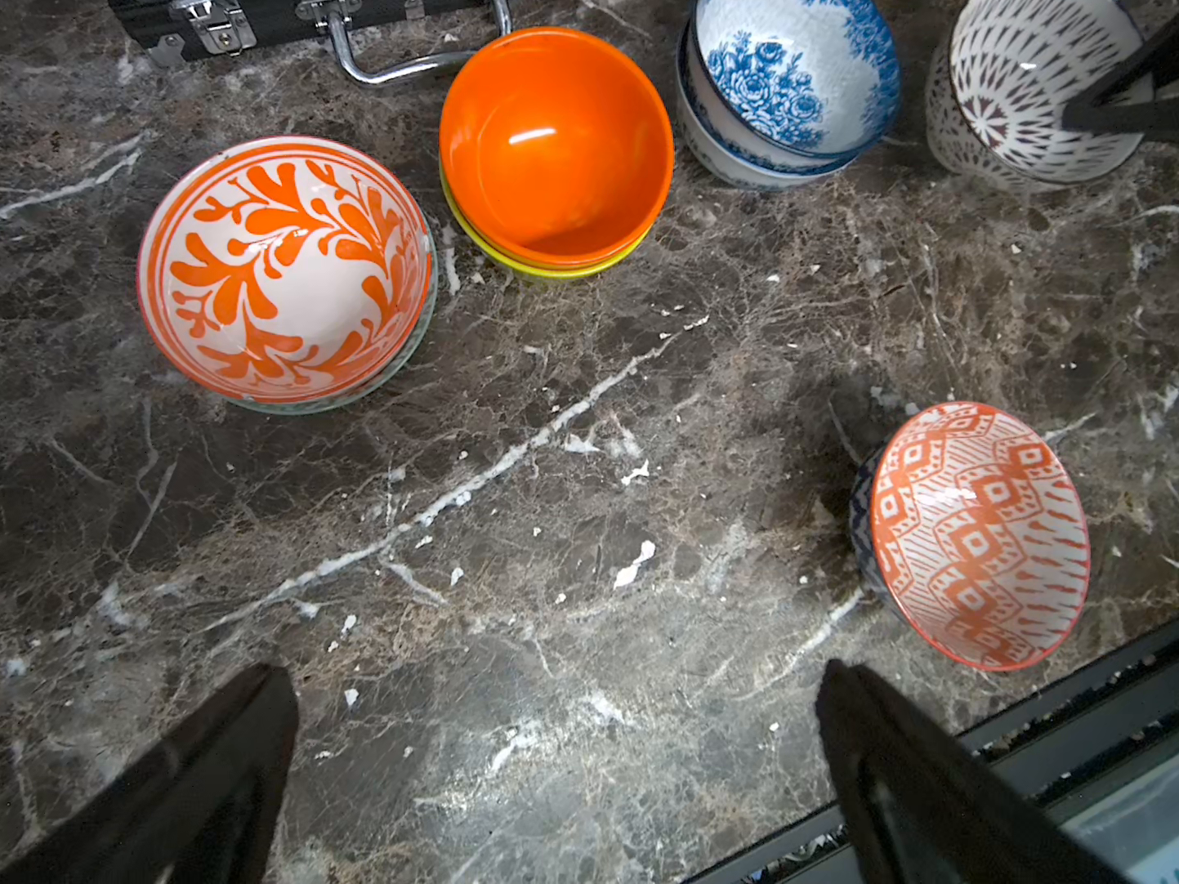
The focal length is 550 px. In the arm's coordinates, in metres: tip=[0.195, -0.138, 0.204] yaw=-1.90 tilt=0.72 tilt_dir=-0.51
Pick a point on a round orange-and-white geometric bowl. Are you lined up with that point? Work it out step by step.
Round orange-and-white geometric bowl: pixel (288, 242)
Spot straight below the gripper: (500, 578)
Error right in the image ≈ -0.106 m
Error up in the image ≈ 0.150 m
Image right, in the arm's axes = (cos(yaw), sin(yaw)) = (cos(-1.90), sin(-1.90)) = (-0.323, -0.946)
Image up, in the arm's axes = (-sin(yaw), cos(yaw)) = (0.946, -0.323)
Move = error right * image right + error up * image up = -0.106 * (-0.323, -0.946) + 0.150 * (0.946, -0.323) = (0.176, 0.052) m
Target = tip + move = (0.195, -0.138) + (0.176, 0.052) = (0.371, -0.086) m
Length of the move = sqrt(0.176^2 + 0.052^2) = 0.184 m
Lined up (within 0.02 m)? 0.184 >= 0.02, so no
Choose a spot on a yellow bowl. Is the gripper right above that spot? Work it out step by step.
Yellow bowl: pixel (517, 265)
Spot straight below the gripper: (500, 578)
Error right in the image ≈ 0.004 m
Error up in the image ≈ 0.134 m
Image right, in the arm's axes = (cos(yaw), sin(yaw)) = (cos(-1.90), sin(-1.90)) = (-0.323, -0.946)
Image up, in the arm's axes = (-sin(yaw), cos(yaw)) = (0.946, -0.323)
Move = error right * image right + error up * image up = 0.004 * (-0.323, -0.946) + 0.134 * (0.946, -0.323) = (0.125, -0.047) m
Target = tip + move = (0.195, -0.138) + (0.125, -0.047) = (0.320, -0.185) m
Length of the move = sqrt(0.125^2 + (-0.047)^2) = 0.134 m
Lined up (within 0.02 m)? 0.134 >= 0.02, so no
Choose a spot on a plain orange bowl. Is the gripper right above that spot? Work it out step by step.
Plain orange bowl: pixel (556, 130)
Spot straight below the gripper: (500, 578)
Error right in the image ≈ 0.024 m
Error up in the image ≈ 0.214 m
Image right, in the arm's axes = (cos(yaw), sin(yaw)) = (cos(-1.90), sin(-1.90)) = (-0.323, -0.946)
Image up, in the arm's axes = (-sin(yaw), cos(yaw)) = (0.946, -0.323)
Move = error right * image right + error up * image up = 0.024 * (-0.323, -0.946) + 0.214 * (0.946, -0.323) = (0.195, -0.092) m
Target = tip + move = (0.195, -0.138) + (0.195, -0.092) = (0.390, -0.230) m
Length of the move = sqrt(0.195^2 + (-0.092)^2) = 0.216 m
Lined up (within 0.02 m)? 0.216 >= 0.02, so no
